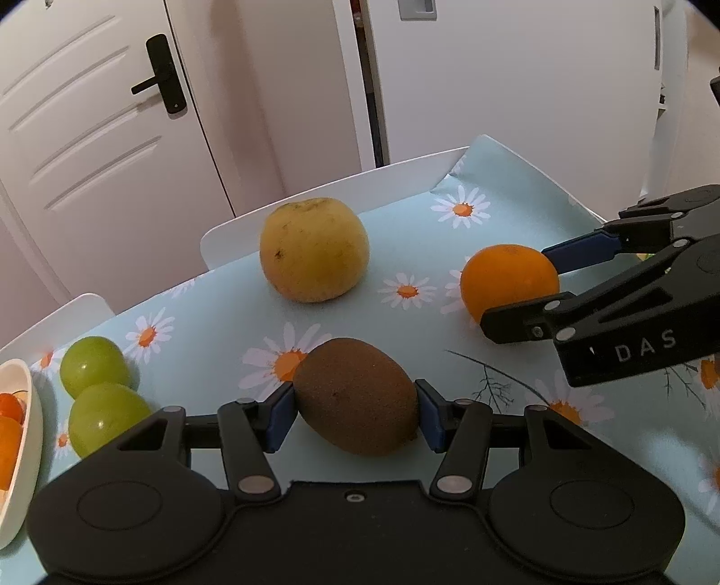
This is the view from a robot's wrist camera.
* **the kiwi located at (356, 396) distance from lens:** 0.127 meters
* **the kiwi located at (356, 396)–the table located at (509, 189) distance:** 0.229 meters
* **pixel (353, 82) z distance from camera:** 0.277 meters
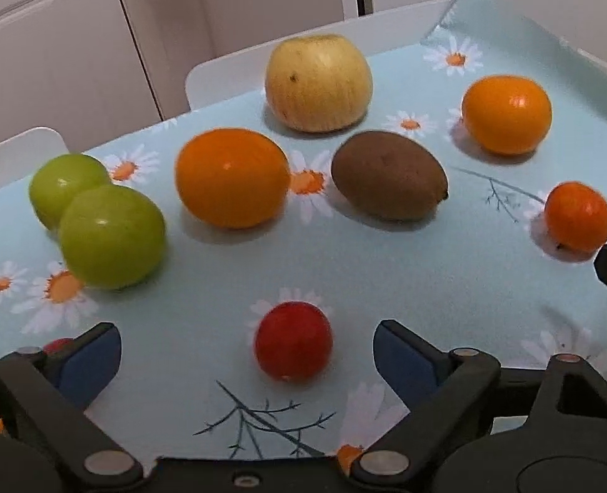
* **the red cherry tomato located at (293, 340) distance from lens:** 0.176 meters
* **the red cherry tomato located at (293, 340)–pixel (254, 119) distance:** 0.206 meters
* **pixel (324, 235) z distance from camera:** 0.246 meters
